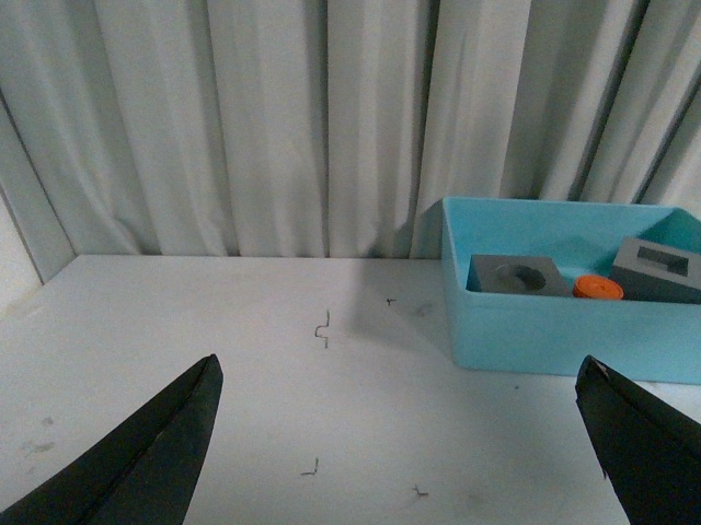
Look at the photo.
<question>How far should I advance the hand so its fingertips are level with the box near 505,333? In millimetres, please. Just the number.</question>
<answer>257</answer>
<question>Determine the left-right offset of the box near 505,333 from the fingertips. In millimetres, please. Just the number. Count right as positive.</question>
<answer>+142</answer>
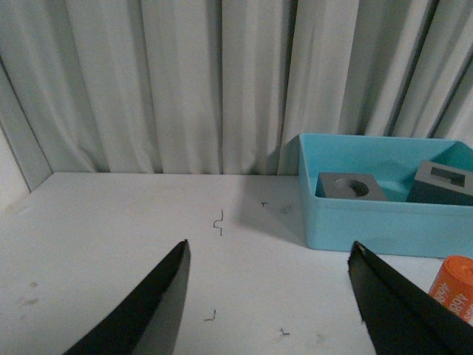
<question>How far should I advance the hand so its fingertips are level with the box near 397,227? In millimetres, please. Just the number.</question>
<answer>248</answer>
<question>Determine the left-right offset of the box near 397,227 from the fingertips. In millimetres, please. Just the number. Use signs: + is right.</question>
<answer>+219</answer>
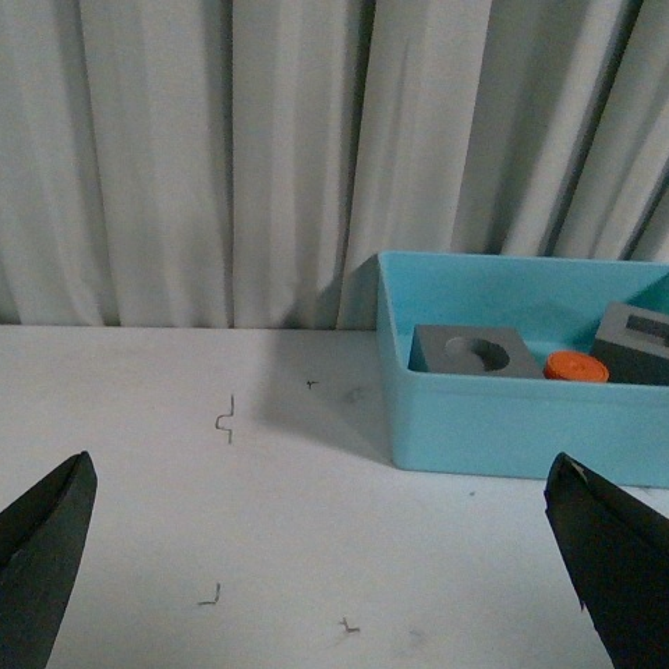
<question>How far should I advance the hand so its fingertips are level with the box near 456,424? In millimetres, please. Just the number.</question>
<answer>257</answer>
<question>Determine the left-right offset of the box near 456,424 from the fingertips. In millimetres, please. Just the number. Use signs: + is right.</question>
<answer>+142</answer>
